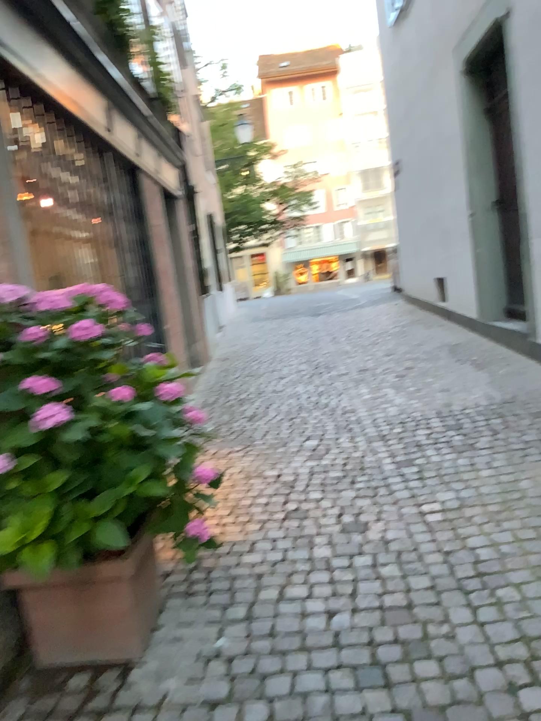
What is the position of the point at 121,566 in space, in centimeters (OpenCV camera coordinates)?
(-50, 72, 205)

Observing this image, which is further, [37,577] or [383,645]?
[383,645]

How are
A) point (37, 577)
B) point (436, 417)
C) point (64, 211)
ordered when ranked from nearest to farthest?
point (37, 577)
point (64, 211)
point (436, 417)

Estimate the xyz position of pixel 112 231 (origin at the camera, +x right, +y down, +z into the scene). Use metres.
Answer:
(-1.14, -0.89, 4.41)

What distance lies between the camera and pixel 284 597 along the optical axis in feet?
7.79

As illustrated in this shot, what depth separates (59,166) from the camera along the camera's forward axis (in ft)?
11.1

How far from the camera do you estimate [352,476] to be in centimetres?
352

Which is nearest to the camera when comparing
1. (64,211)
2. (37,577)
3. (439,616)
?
(37,577)

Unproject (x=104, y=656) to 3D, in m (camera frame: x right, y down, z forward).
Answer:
(-0.56, 1.03, 2.04)

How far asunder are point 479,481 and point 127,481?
1.97m

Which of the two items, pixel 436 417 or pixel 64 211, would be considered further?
pixel 436 417

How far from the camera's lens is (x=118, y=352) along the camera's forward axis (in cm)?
225

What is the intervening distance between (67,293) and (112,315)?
0.21m

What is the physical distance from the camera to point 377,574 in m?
2.46

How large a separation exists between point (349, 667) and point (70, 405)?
122 centimetres

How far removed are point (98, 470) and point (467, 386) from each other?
368 centimetres

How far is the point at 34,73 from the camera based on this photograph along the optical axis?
3.01 metres

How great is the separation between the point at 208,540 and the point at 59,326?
1409 millimetres

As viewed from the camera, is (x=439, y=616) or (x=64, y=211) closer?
(x=439, y=616)

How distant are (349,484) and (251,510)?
23.1 inches

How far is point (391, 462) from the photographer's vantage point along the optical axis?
3646mm

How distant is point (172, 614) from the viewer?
2354mm

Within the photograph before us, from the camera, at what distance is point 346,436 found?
13.9 ft
